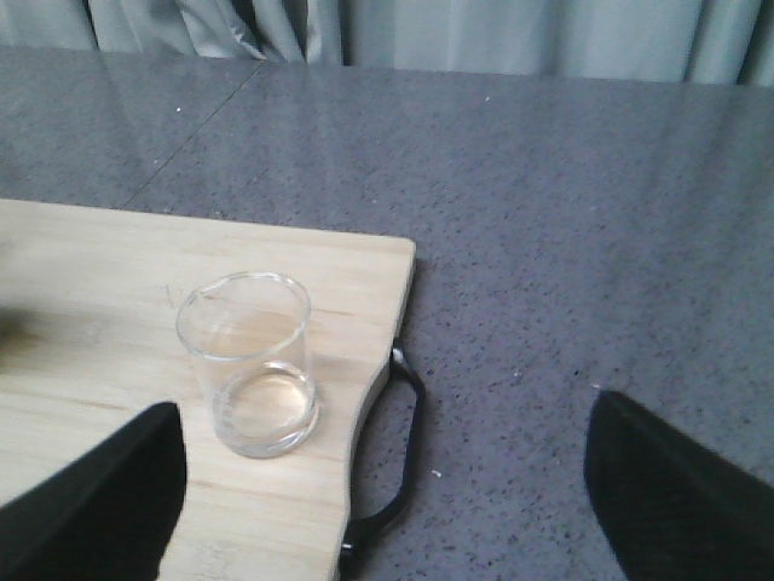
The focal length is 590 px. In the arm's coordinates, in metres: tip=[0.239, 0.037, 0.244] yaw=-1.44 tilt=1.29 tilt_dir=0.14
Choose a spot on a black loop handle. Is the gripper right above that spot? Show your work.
Black loop handle: pixel (399, 460)
Going straight down, the gripper lands: below the image
Offset right in the image ≈ -0.002 m
Offset up in the image ≈ 0.086 m
Image right, in the arm's axes = (cos(yaw), sin(yaw)) = (cos(-1.44), sin(-1.44)) = (0.130, -0.991)
Image up, in the arm's axes = (-sin(yaw), cos(yaw)) = (0.991, 0.130)
Move = offset right · image right + offset up · image up = -0.002 · (0.130, -0.991) + 0.086 · (0.991, 0.130) = (0.085, 0.013) m
New position = tip + move = (0.239, 0.037) + (0.085, 0.013) = (0.324, 0.050) m
Distance to move = √(0.085² + 0.013²) = 0.086 m
Lined up (within 0.02 m)? 0.086 ≥ 0.02, so no
